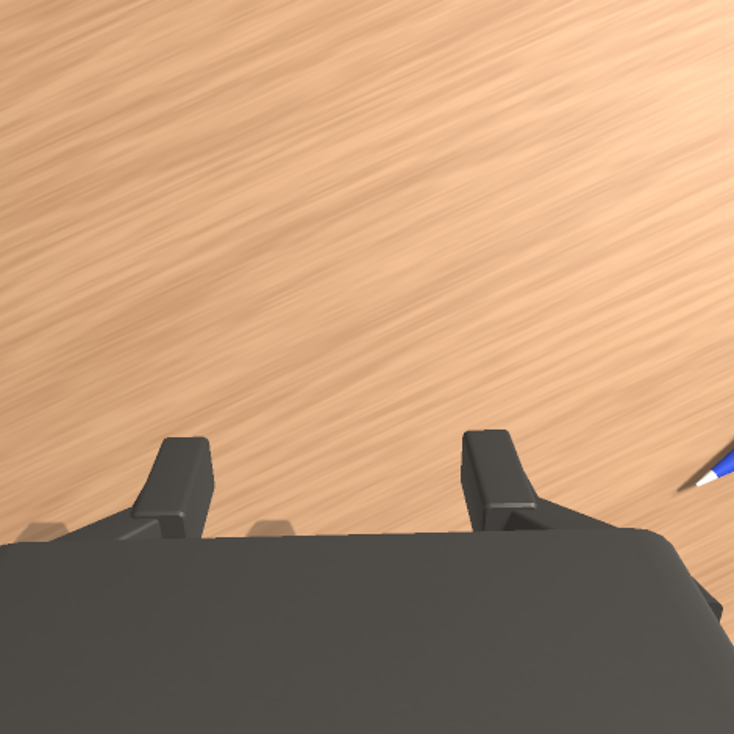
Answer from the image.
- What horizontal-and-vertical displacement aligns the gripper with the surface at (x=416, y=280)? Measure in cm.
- 2 cm to the right / 1 cm up
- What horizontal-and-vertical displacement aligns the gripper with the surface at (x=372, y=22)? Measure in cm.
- 1 cm to the right / 8 cm up
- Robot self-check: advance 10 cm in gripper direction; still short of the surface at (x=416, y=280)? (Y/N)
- N
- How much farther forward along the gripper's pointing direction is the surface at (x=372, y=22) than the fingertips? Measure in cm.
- About 10 cm
